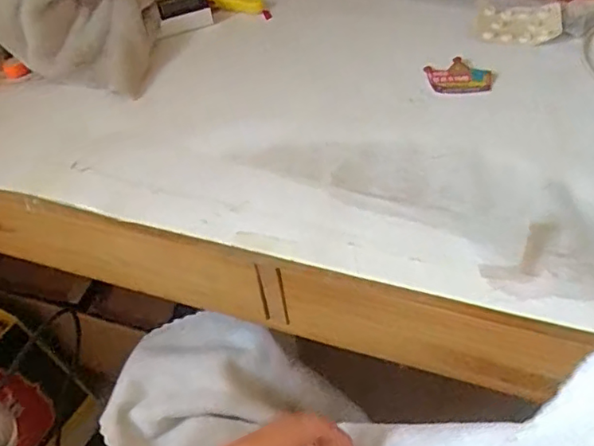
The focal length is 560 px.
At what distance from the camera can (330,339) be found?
1.654 feet

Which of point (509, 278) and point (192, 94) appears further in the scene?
point (192, 94)

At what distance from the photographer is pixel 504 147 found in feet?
1.540

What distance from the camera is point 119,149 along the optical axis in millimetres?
497

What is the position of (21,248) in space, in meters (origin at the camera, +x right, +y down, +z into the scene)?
(-0.282, 0.026, 0.577)

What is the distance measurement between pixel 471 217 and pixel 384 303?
0.300ft

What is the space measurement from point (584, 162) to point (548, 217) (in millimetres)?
74

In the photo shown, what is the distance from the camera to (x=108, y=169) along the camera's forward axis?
48.1 centimetres

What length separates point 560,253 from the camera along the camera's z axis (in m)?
0.393

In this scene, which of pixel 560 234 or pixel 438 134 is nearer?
pixel 560 234

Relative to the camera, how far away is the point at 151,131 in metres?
0.507

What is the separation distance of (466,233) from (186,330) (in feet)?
1.044

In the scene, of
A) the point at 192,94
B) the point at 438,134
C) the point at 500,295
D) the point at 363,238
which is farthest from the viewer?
the point at 192,94

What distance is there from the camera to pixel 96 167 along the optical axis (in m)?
0.484

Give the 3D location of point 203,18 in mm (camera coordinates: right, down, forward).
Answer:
(-102, -223, 616)

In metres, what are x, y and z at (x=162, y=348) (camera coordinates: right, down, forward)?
(-0.136, 0.127, 0.573)

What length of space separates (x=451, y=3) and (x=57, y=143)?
16.62 inches

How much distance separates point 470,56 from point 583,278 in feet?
0.856

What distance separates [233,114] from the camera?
50.8cm

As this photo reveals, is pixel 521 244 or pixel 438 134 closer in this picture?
pixel 521 244

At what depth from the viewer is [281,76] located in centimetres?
53.5

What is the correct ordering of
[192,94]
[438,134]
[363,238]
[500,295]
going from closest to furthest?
[500,295]
[363,238]
[438,134]
[192,94]

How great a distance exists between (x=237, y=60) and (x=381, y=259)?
0.890ft
